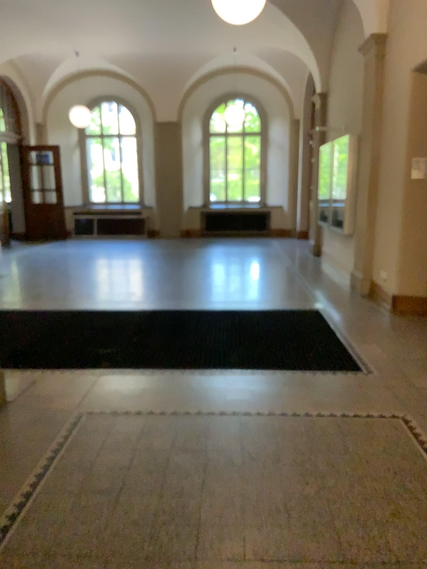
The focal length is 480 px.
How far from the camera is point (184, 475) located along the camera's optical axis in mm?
2480

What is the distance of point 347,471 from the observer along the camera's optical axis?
8.21ft

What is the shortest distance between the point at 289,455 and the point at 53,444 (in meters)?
1.35

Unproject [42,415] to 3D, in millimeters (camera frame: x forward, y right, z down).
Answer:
(3141, -1108, 894)

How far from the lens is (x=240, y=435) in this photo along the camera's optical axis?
287 cm

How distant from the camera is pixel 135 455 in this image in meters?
2.67

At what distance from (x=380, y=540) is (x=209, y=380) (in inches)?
72.5

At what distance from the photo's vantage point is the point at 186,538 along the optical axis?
2.05 metres

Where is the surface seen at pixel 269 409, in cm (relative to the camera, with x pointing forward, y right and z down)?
(320, 37, 87)

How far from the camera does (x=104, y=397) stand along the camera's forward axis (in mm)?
3398

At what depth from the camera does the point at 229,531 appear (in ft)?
6.85

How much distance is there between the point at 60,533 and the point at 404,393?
2441mm

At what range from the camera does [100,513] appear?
2203mm

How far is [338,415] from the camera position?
3.10 meters

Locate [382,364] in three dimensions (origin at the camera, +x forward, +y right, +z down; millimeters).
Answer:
(3961, 1393, 708)
